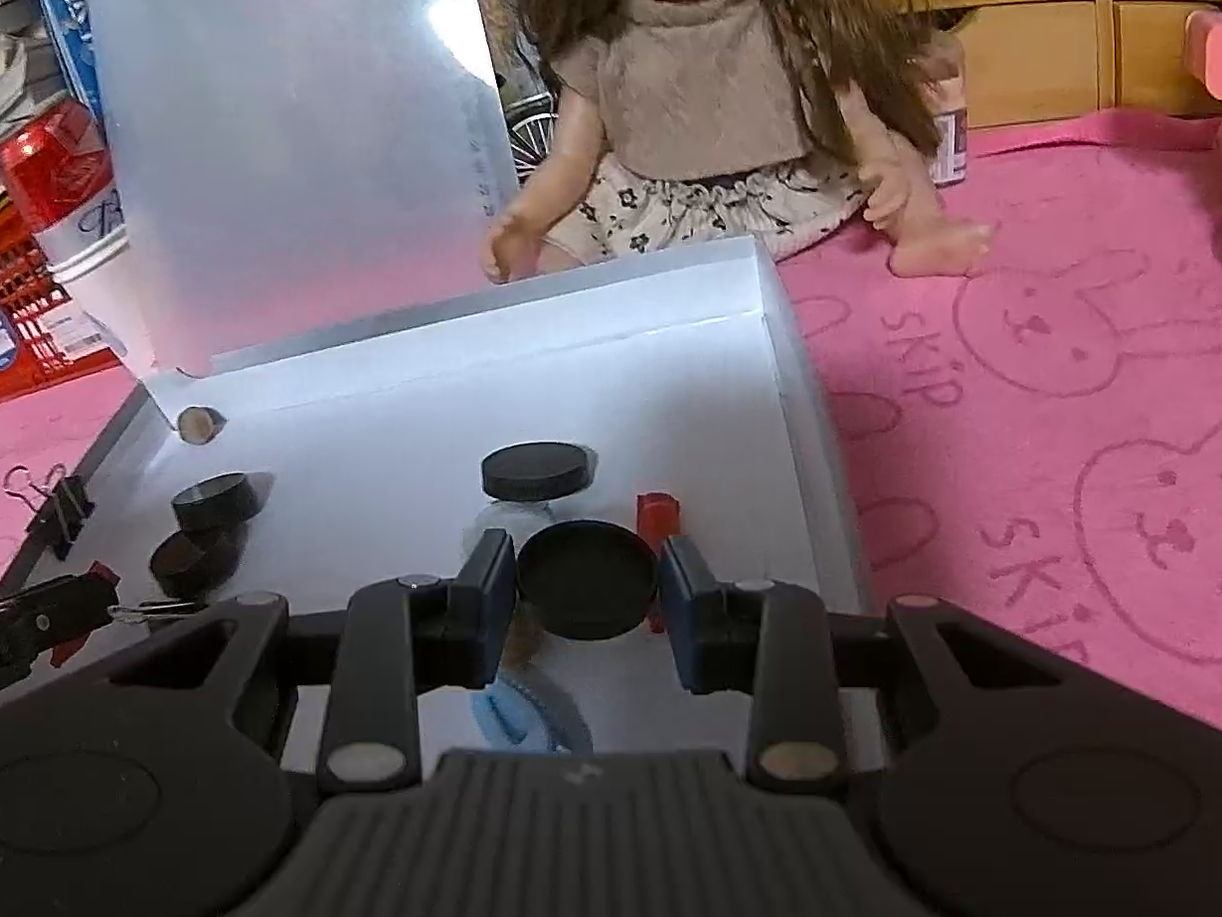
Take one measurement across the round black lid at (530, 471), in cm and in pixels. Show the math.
Physical span ≈ 3.4 cm
Opposite edges: (481, 474), (590, 469)
Span in pixels = √((590 − 481)² + (474 − 469)²) = 109 px
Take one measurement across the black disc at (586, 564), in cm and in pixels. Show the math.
Physical span ≈ 2.7 cm
Opposite edges: (586, 520), (586, 640)
Span in pixels = 640 − 520 = 120 px
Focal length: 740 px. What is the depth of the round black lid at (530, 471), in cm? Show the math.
Distance from the camera = focal length × physical span ÷ span in pixels = 740 × 3.4 ÷ 109 = 23.1 cm
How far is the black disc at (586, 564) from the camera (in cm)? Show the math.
Distance from the camera = focal length × physical span ÷ span in pixels = 740 × 2.7 ÷ 120 = 16.7 cm
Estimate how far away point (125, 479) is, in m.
0.302
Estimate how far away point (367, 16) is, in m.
0.335
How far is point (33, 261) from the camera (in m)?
0.423
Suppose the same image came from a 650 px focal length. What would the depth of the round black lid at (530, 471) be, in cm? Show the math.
Distance from the camera = focal length × physical span ÷ span in pixels = 650 × 3.4 ÷ 109 = 20.3 cm
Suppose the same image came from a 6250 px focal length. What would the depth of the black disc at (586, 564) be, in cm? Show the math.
Distance from the camera = focal length × physical span ÷ span in pixels = 6250 × 2.7 ÷ 120 = 140.6 cm
